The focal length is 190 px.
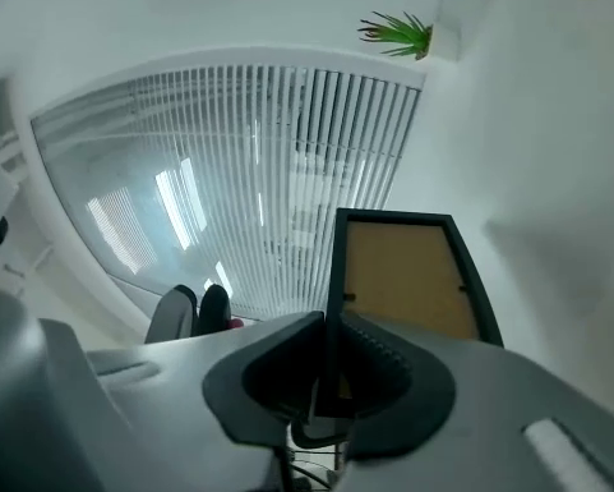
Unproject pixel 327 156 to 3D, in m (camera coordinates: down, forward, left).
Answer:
(-0.211, 0.422, -0.046)

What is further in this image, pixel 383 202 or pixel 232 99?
pixel 383 202

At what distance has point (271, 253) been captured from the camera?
69.7 centimetres

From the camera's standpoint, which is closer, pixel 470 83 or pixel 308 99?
pixel 470 83

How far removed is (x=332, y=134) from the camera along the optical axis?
1.256ft

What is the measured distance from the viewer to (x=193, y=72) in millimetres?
308

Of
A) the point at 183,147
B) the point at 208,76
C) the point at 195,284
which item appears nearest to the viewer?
the point at 208,76

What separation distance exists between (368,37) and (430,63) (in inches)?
4.98

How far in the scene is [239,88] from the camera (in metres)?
0.33

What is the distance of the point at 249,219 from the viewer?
0.60m

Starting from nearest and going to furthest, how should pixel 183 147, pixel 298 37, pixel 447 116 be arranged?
pixel 447 116 → pixel 298 37 → pixel 183 147

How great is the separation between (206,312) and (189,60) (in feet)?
1.57

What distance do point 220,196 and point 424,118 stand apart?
0.56 meters

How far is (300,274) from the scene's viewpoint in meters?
0.76

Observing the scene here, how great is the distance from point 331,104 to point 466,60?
269mm

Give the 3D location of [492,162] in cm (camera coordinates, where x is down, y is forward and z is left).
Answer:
(-7.3, 12.2, -17.4)

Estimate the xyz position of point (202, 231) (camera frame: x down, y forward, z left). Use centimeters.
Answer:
(-4.2, 66.9, 38.0)

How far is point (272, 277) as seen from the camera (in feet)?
2.64

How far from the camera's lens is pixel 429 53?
0.467 feet

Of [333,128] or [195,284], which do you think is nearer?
[333,128]

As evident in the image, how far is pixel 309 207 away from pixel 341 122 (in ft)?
0.81

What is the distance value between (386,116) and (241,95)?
0.33 meters

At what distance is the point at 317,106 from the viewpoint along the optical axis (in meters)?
0.34
